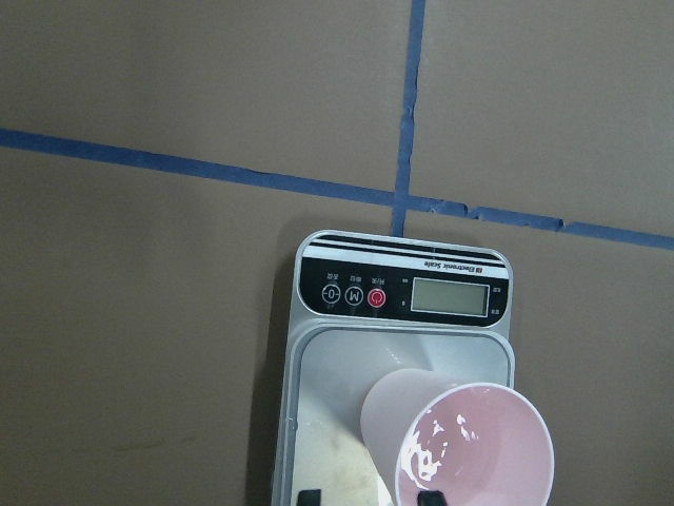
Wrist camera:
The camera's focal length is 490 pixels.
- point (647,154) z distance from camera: 15.0 inches
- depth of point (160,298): 11.7 inches
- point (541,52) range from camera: 14.2 inches
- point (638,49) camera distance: 15.0 inches
